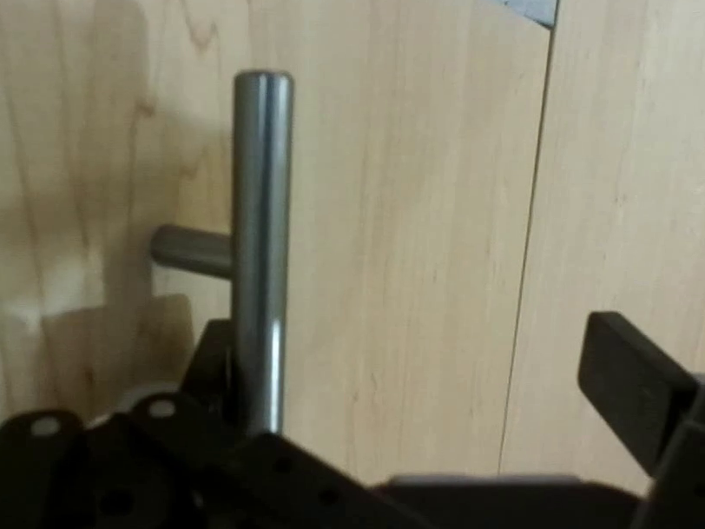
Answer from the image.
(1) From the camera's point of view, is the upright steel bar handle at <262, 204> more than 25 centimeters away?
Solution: Nope
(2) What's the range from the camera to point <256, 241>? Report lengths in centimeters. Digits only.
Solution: 13.0
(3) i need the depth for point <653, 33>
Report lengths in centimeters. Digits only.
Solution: 48.6
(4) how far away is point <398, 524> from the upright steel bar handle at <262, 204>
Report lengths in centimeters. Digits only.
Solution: 7.2
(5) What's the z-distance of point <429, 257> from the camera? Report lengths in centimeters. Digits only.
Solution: 35.3
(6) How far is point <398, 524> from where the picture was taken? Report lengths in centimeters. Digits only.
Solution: 7.7
